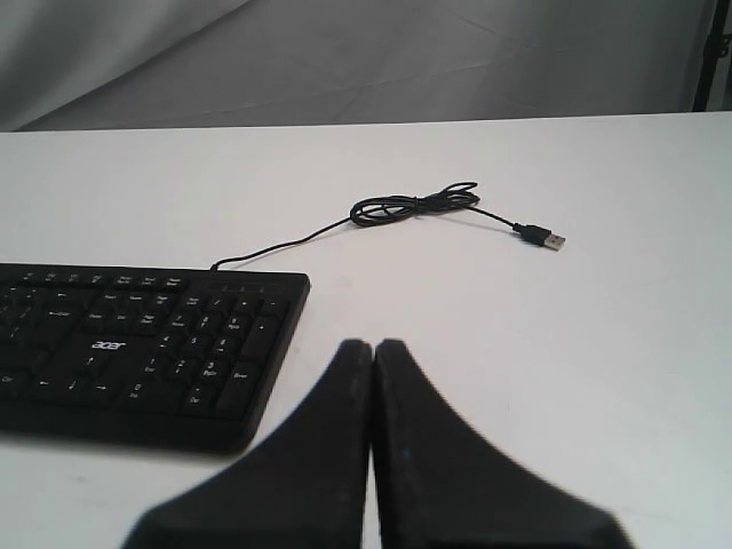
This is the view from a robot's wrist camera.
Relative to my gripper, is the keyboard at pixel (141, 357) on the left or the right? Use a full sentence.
The keyboard lies to the gripper's left.

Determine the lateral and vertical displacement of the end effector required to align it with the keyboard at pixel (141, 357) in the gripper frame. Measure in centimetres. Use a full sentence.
The sideways and vertical offset from the gripper's axis to the keyboard at pixel (141, 357) is 13.5 cm left and 10.7 cm down.

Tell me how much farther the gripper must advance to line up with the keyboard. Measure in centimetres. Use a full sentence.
The forward offset of the keyboard from the gripper's fingertips along the gripper's axis is 20.0 cm.

